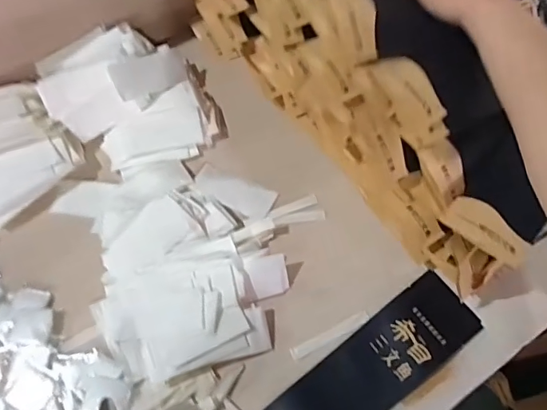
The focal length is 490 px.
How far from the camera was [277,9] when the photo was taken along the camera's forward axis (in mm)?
493

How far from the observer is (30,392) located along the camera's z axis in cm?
49.7

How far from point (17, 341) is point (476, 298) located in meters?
0.491

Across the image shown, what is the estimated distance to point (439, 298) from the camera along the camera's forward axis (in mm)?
511

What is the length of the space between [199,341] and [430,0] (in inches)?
15.20

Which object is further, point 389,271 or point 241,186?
point 241,186

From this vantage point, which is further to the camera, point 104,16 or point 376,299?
point 104,16

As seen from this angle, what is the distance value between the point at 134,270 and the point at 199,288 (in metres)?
0.074

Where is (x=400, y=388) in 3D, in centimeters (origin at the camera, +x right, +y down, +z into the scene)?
(12.9, 18.6, 47.3)

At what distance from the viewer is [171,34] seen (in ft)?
2.319

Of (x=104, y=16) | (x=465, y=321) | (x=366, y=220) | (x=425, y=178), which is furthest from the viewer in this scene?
(x=104, y=16)

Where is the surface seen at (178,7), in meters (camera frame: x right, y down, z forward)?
(-0.127, -0.268, 0.695)

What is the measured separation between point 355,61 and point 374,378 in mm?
308

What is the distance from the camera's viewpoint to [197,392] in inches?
18.96

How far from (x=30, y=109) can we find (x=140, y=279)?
0.244m

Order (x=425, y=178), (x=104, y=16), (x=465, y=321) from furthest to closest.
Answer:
(x=104, y=16) > (x=465, y=321) > (x=425, y=178)

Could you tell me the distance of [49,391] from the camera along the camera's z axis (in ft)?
1.624

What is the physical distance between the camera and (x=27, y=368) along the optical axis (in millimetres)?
510

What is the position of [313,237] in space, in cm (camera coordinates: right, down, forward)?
(4.7, 3.8, 55.6)

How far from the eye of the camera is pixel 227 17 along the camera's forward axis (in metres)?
0.563

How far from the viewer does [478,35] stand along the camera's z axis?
40.5cm

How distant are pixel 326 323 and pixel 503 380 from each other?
60.7 cm

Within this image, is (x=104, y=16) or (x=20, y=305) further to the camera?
(x=104, y=16)
